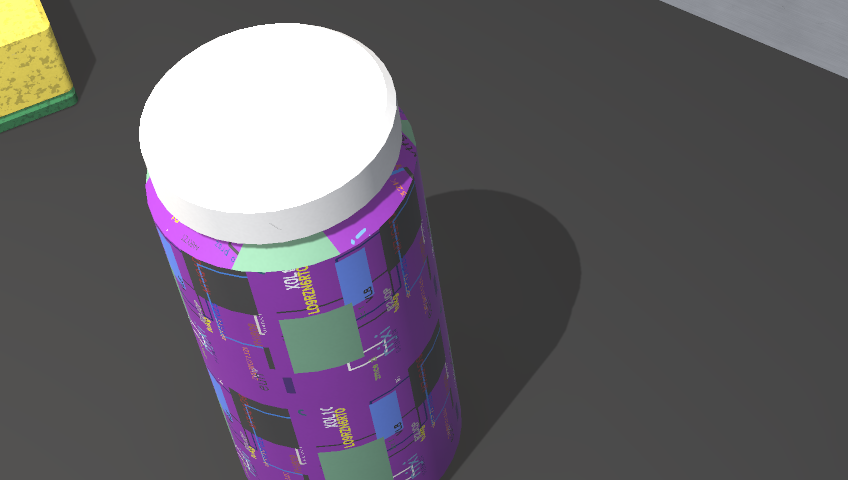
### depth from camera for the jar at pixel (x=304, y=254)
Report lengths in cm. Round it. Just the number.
40

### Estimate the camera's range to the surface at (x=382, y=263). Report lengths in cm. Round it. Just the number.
41

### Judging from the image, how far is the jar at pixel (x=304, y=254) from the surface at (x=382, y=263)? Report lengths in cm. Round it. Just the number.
2

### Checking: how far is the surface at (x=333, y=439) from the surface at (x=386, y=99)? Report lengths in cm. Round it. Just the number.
10

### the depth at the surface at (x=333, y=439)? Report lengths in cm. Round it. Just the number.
46

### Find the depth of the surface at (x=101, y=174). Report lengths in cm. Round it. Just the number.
60

